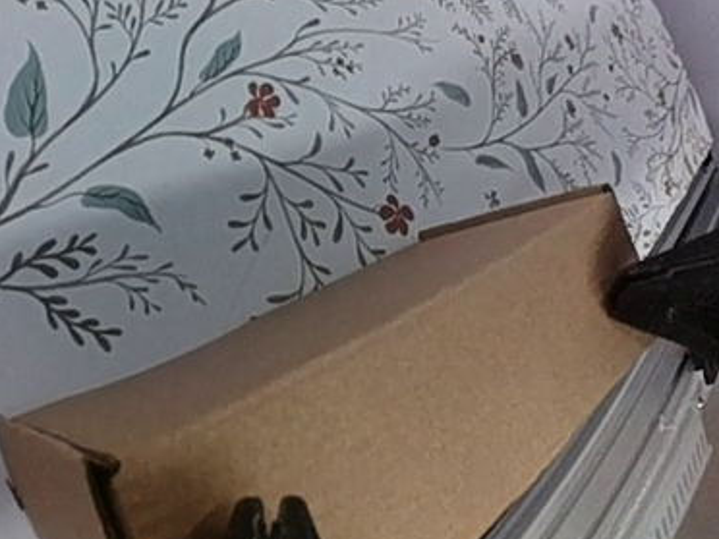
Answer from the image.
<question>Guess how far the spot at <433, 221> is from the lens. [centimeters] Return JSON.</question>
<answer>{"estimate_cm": 28.6}</answer>
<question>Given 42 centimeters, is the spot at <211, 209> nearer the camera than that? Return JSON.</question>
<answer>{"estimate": true}</answer>
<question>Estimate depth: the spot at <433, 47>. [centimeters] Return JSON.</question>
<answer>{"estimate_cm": 31.1}</answer>
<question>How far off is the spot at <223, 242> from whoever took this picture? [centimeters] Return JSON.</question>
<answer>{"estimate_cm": 21.5}</answer>
